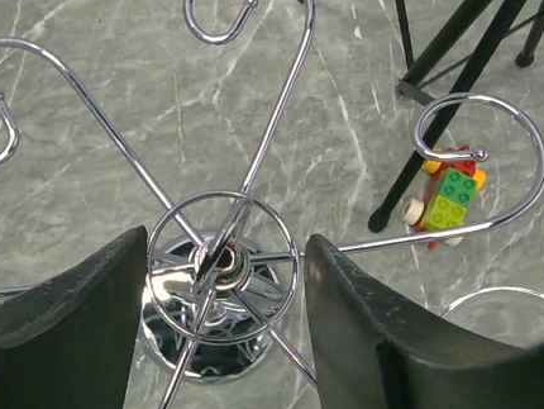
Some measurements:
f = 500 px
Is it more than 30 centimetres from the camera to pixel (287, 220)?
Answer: yep
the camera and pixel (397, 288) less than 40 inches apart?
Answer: yep
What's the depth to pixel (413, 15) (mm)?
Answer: approx. 603 millimetres
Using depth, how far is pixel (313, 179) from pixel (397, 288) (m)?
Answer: approx. 0.142 metres
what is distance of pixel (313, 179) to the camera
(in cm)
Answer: approx. 53.6 centimetres
